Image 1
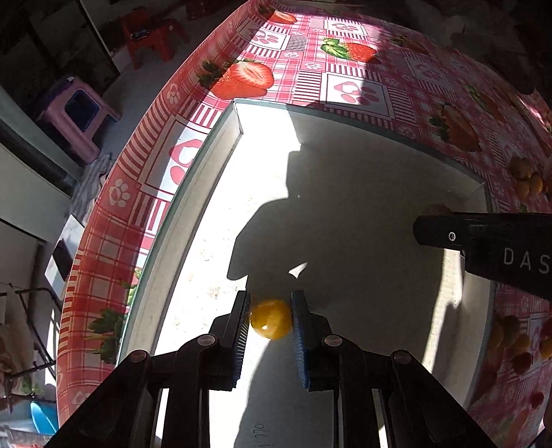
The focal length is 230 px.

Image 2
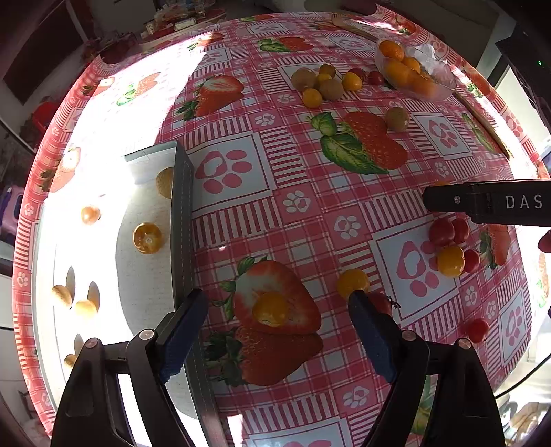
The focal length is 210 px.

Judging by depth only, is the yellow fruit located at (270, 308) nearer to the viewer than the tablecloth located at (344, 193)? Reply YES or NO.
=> YES
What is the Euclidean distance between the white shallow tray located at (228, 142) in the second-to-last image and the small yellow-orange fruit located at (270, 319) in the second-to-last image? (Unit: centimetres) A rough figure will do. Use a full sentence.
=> As the crow flies, the white shallow tray located at (228, 142) in the second-to-last image to the small yellow-orange fruit located at (270, 319) in the second-to-last image is 13cm.
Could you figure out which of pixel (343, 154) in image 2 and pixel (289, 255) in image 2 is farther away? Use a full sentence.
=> Comparing pixel (289, 255) in image 2 and pixel (343, 154) in image 2, the more distant object is pixel (343, 154) in image 2.
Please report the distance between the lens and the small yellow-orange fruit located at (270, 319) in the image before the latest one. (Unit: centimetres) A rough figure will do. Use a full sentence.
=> The z-distance from the camera to the small yellow-orange fruit located at (270, 319) in the image before the latest one is 11cm.
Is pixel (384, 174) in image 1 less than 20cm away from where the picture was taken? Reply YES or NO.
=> YES
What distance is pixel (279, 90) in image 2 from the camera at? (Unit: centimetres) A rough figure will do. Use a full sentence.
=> The z-distance from the camera to pixel (279, 90) in image 2 is 20cm.
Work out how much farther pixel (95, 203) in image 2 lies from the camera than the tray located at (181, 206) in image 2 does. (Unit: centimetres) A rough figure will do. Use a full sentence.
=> Pixel (95, 203) in image 2 is more remote from the camera than the tray located at (181, 206) in image 2 by 3cm.
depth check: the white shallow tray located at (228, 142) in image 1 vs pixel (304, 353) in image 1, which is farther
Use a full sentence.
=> As for the white shallow tray located at (228, 142) in image 1 and pixel (304, 353) in image 1, the farther away is the white shallow tray located at (228, 142) in image 1.
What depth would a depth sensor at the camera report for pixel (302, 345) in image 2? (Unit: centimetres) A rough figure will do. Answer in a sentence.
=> The distance from the camera to pixel (302, 345) in image 2 comes out to 12cm.
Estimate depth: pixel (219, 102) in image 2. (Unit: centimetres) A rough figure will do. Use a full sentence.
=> Seen from the camera, pixel (219, 102) in image 2 lies at a depth of 19cm.
